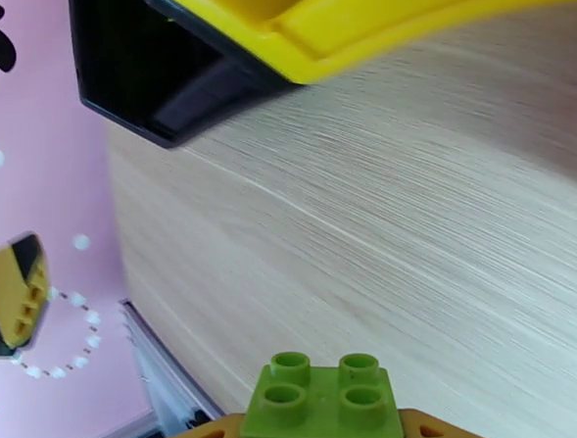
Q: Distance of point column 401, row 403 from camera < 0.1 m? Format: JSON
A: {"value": false}
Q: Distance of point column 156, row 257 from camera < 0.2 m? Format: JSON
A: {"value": false}
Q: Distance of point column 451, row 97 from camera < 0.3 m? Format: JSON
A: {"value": true}
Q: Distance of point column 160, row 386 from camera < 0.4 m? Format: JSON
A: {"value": false}
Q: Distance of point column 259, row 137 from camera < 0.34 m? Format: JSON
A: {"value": true}
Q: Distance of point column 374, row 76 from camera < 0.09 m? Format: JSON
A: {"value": false}
